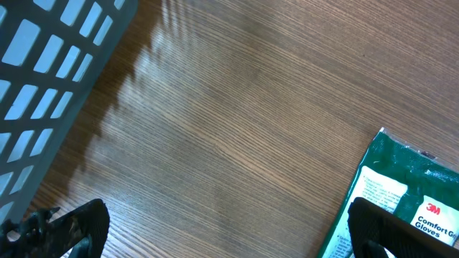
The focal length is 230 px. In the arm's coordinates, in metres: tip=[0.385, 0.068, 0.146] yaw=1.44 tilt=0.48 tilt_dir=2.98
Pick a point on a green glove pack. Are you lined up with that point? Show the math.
Green glove pack: at (404, 180)
Going straight down, the gripper lands at: (227, 164)
Error right in the image ≈ 0.191 m
Error up in the image ≈ -0.015 m
Image right, in the arm's axes = (cos(yaw), sin(yaw)) = (cos(1.44), sin(1.44)) = (0.130, 0.991)
Image up, in the arm's axes = (-sin(yaw), cos(yaw)) = (-0.991, 0.130)
Move = error right * image right + error up * image up = 0.191 * (0.130, 0.991) + (-0.015) * (-0.991, 0.130) = (0.040, 0.187) m
Target = tip + move = (0.385, 0.068) + (0.040, 0.187) = (0.425, 0.255) m
Distance to move = sqrt(0.040^2 + 0.187^2) = 0.191 m
Lined up (within 0.02 m)? 0.191 >= 0.02, so no
